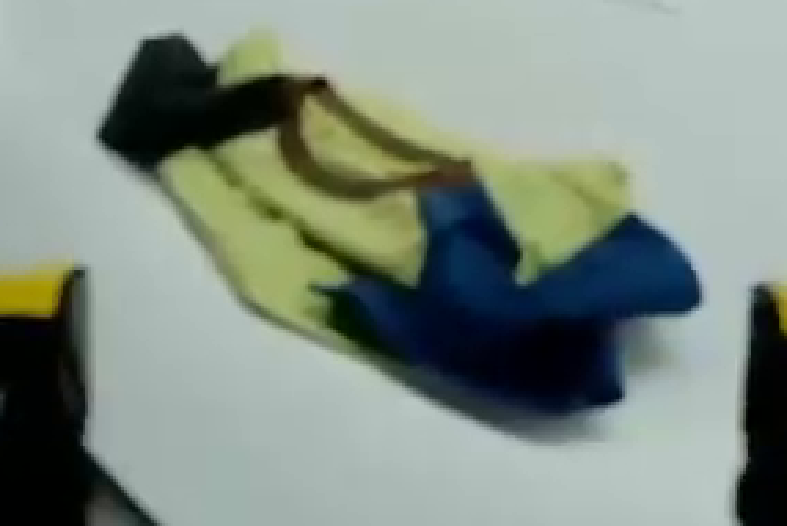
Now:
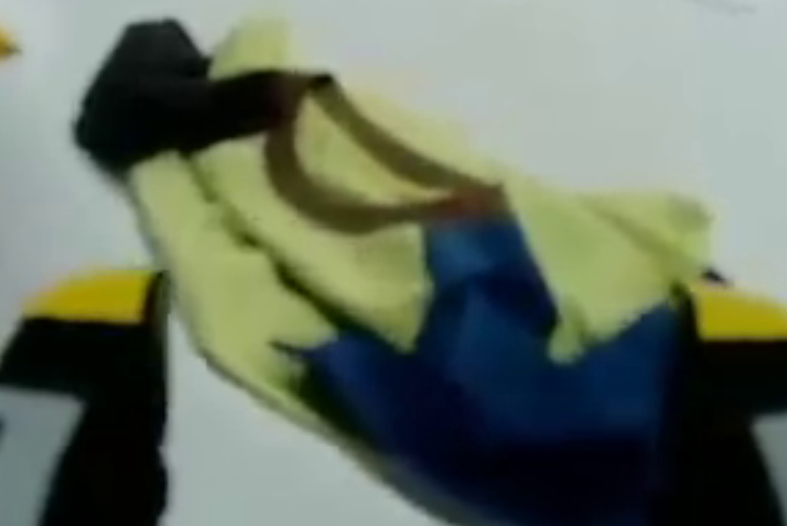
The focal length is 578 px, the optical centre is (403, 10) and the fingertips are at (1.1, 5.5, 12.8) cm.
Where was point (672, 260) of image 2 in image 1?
[604, 207]
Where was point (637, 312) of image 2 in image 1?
[579, 247]
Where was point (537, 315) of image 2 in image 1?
[505, 253]
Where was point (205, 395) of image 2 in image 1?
[250, 335]
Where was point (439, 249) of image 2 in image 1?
[429, 208]
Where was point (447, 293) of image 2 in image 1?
[437, 240]
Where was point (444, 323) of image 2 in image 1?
[437, 262]
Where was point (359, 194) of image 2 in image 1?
[359, 171]
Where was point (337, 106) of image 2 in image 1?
[332, 103]
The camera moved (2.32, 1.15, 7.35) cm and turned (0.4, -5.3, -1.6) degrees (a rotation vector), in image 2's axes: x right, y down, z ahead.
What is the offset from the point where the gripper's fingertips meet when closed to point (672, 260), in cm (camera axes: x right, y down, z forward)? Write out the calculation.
Same point in image 1: (604, 207)
Lens distortion: too large to triangulate
Depth by eye ≈ 20.1 cm
Right of the camera ≈ 10.9 cm
Down from the camera ≈ 10.1 cm
Offset = (right, down, depth) − fingertips = (10.9, 10.1, 20.1) − (1.1, 5.5, 12.8) = (9.8, 4.6, 7.3) cm
Between the fingers? no
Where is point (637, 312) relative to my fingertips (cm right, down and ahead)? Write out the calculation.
Same point in image 1: (579, 247)
Lens distortion: too large to triangulate
Depth by eye ≈ 18.6 cm
Right of the camera ≈ 8.9 cm
Down from the camera ≈ 11.5 cm
Offset = (right, down, depth) − fingertips = (8.9, 11.5, 18.6) − (1.1, 5.5, 12.8) = (7.8, 6.0, 5.8) cm
Between the fingers? no
